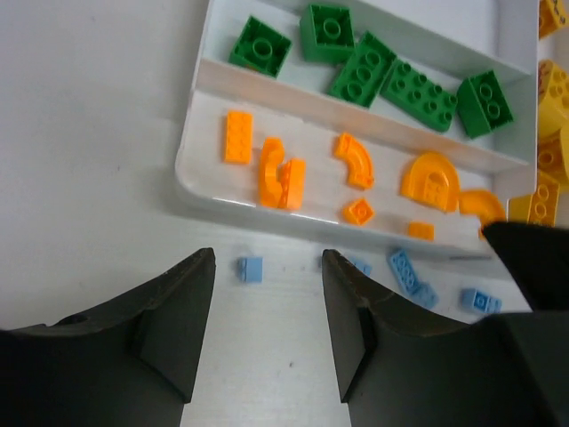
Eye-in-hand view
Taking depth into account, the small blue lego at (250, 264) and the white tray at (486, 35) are 0.310 m apart.
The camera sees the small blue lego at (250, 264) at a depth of 0.209 m.
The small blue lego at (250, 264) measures 0.013 m across.
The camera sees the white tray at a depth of 0.322 m.
